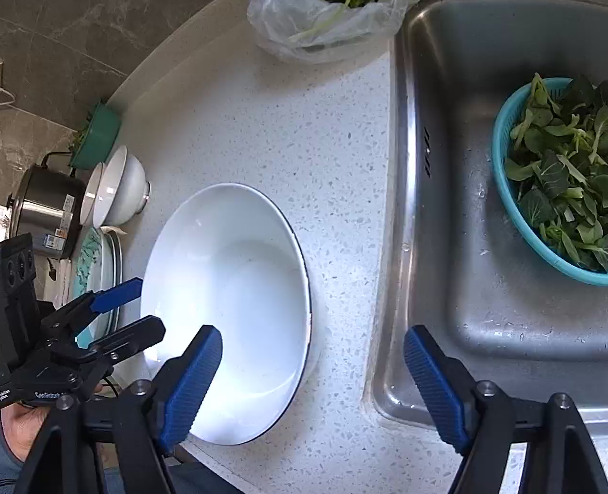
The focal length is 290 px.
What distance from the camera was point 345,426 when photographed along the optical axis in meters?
0.156

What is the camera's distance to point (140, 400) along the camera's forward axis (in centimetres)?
6.5

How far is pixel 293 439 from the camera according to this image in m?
0.173

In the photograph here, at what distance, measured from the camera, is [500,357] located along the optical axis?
0.274m

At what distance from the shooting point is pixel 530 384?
0.238 meters

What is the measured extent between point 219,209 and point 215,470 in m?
0.235

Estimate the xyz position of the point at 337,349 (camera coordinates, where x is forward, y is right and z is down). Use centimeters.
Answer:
(17.2, 2.0, 6.3)

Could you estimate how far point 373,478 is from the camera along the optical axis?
0.447ft

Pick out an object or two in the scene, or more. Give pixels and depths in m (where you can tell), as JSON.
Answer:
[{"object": "plastic colander", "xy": [581, 180]}, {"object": "brushed-metal sink", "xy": [544, 254], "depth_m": 0.212}]

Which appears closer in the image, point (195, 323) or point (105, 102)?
point (195, 323)

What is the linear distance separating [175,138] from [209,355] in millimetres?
360

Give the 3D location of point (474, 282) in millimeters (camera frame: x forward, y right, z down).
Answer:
(316, 210, 43)

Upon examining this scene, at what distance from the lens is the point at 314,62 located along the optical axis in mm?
221

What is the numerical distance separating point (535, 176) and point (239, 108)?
34.9cm

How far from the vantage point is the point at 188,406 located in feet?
0.249

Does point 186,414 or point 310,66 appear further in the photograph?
point 310,66

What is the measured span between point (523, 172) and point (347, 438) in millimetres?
327

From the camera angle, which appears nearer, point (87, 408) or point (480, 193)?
point (87, 408)
